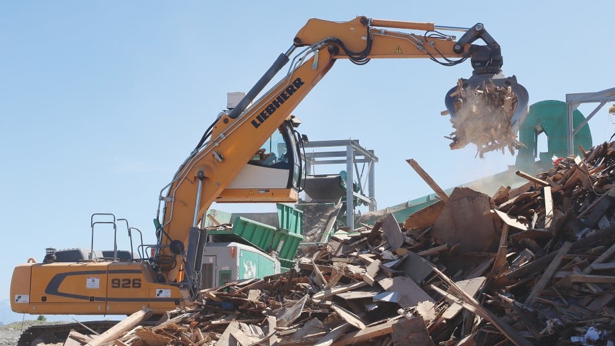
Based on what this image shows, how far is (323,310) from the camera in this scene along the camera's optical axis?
7.61 meters

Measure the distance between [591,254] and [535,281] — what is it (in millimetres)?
595

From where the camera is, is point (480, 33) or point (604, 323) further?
point (480, 33)

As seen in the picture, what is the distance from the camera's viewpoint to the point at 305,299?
7.95 metres

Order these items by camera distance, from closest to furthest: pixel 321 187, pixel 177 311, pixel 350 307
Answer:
pixel 350 307
pixel 177 311
pixel 321 187

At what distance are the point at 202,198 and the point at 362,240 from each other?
2.81m

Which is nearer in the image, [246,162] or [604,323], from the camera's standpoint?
[604,323]

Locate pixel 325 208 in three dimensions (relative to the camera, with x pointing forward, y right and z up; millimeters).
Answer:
(22653, 575, -1119)

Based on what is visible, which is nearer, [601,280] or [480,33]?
[601,280]

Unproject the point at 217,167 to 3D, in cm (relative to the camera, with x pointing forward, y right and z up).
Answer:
(1116, -139, 8)

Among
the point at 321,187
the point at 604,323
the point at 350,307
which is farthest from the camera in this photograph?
the point at 321,187

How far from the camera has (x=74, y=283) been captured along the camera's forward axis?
37.1 feet

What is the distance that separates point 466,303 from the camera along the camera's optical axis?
6.71 meters

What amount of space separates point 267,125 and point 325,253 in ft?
8.22

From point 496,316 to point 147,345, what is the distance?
3935 millimetres

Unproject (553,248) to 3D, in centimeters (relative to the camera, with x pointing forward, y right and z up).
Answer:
(742, 251, -77)

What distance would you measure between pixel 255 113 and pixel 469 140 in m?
3.25

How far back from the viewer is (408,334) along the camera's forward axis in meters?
6.46

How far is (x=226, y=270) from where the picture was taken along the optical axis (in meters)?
13.6

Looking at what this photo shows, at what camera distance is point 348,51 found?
11436 mm

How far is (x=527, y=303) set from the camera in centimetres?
659

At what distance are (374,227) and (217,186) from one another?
2.75 meters

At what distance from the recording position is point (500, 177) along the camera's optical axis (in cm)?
1866
